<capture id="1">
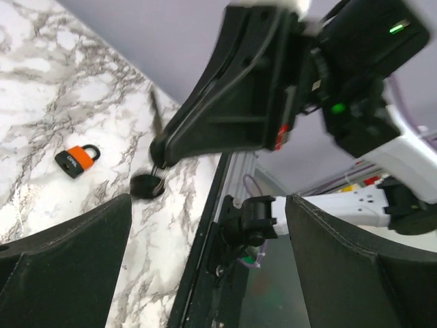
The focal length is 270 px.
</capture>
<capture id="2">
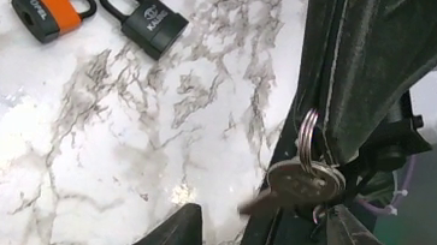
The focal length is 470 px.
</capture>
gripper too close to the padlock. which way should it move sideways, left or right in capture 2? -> right
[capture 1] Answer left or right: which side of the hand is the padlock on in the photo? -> left
